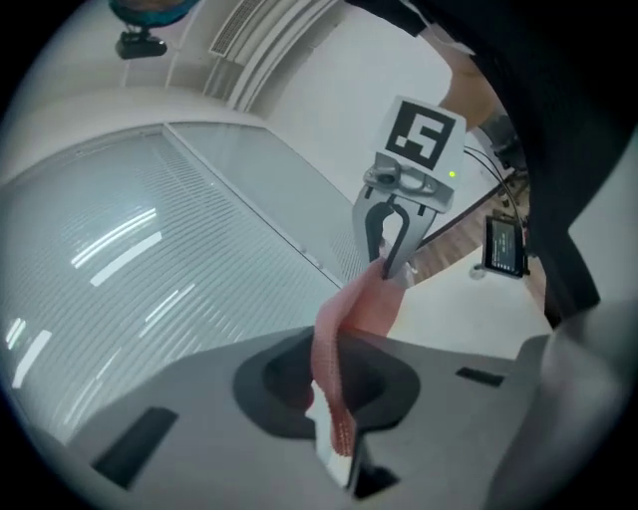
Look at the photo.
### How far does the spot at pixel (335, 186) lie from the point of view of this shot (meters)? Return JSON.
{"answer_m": 1.436}

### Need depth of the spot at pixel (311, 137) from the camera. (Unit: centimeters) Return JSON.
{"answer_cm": 128.6}

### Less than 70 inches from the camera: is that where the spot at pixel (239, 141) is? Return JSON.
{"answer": true}

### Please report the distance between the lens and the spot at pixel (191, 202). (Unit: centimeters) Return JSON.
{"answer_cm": 44.8}

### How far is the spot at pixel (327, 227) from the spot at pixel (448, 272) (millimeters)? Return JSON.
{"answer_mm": 661}

